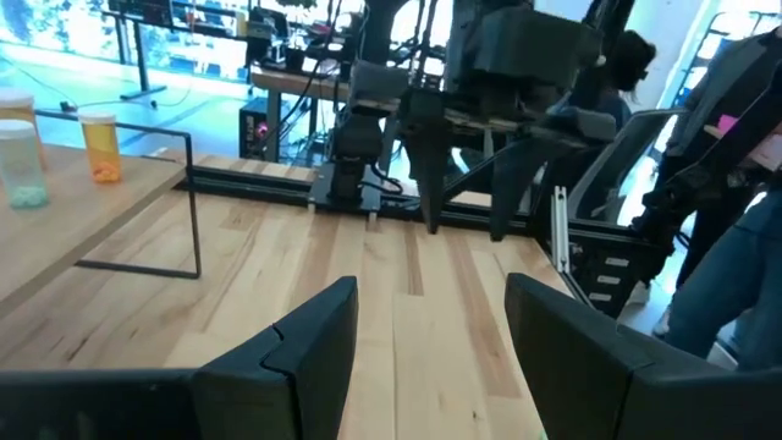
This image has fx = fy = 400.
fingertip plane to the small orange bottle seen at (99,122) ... 241 millimeters
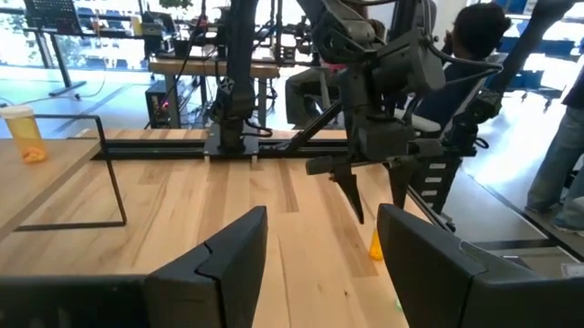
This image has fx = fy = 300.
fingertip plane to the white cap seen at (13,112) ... 209 millimeters
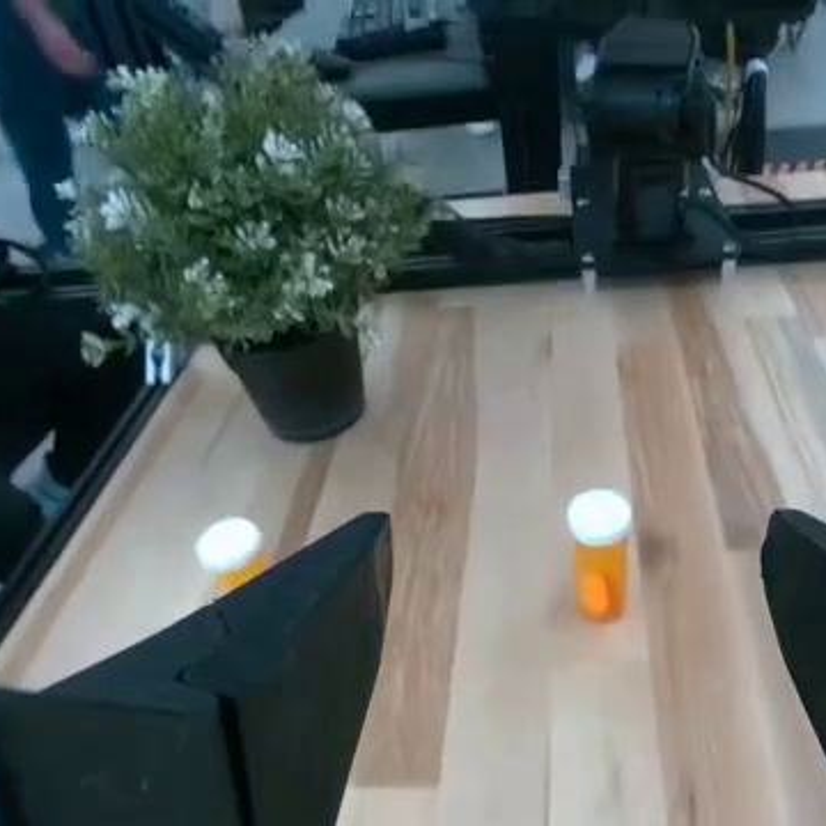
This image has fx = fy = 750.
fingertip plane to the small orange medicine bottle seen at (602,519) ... 179 millimeters
